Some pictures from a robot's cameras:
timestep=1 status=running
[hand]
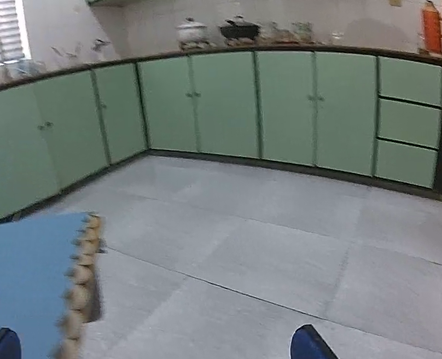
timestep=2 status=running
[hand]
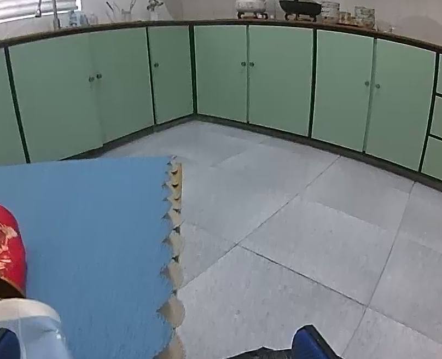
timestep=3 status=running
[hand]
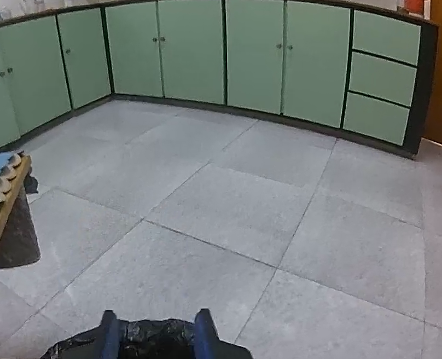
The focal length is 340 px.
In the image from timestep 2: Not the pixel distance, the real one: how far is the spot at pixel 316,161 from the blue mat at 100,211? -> 1.69 meters
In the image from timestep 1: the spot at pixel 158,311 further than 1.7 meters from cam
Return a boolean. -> false
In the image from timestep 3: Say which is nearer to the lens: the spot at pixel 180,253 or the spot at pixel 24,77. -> the spot at pixel 180,253
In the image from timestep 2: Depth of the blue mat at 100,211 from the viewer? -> 0.33 meters
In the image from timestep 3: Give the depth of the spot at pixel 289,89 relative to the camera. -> 1.87 meters
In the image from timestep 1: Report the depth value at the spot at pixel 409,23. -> 1.84 meters
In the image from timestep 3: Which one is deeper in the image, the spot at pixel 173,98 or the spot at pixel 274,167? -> the spot at pixel 173,98
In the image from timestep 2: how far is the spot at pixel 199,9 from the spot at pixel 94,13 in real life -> 1.00 meters
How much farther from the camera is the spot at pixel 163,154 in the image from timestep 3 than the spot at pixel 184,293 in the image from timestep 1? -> 0.53 meters
